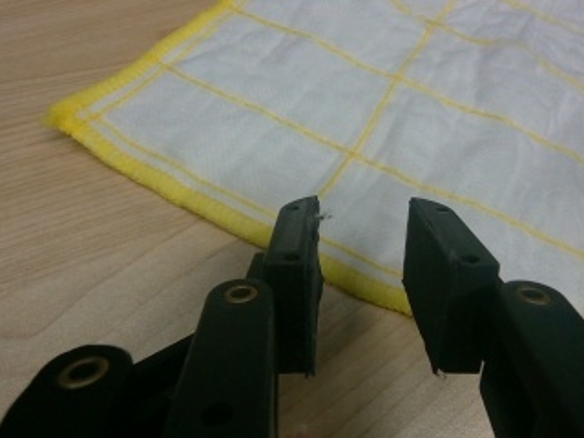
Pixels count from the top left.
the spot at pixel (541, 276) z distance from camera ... 12.6 cm
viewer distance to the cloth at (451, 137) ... 15.5 cm
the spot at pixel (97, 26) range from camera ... 17.8 cm
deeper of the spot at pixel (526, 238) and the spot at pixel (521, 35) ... the spot at pixel (521, 35)
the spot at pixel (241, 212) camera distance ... 13.4 cm
